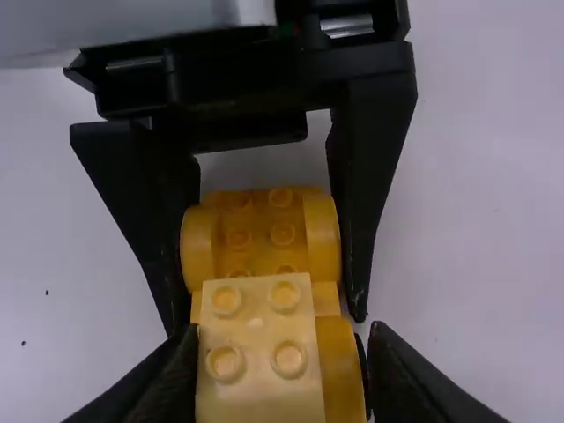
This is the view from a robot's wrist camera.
> Camera-to-pixel x=344, y=141 range? Reply in plain English.
It's about 4.2 in away.
> How far off is pixel x=394, y=388 from pixel x=430, y=372? Reply in plain English.
Estimated: 0.7 in.
> distance camera pixel x=394, y=388
Reply in plain English.
Its depth is about 3.2 in.
> From the camera, how far is pixel x=137, y=148? Reply in plain English.
I'd estimate 3.9 in.
> depth check: pixel x=372, y=21 beyond pixel x=260, y=200? Return a boolean.
false
> Estimate depth: pixel x=326, y=272. Reply in plain English.
The camera is 4.6 in from pixel x=326, y=272.
> Camera distance of pixel x=430, y=372? Reply in plain English.
Roughly 2.6 in from the viewpoint.
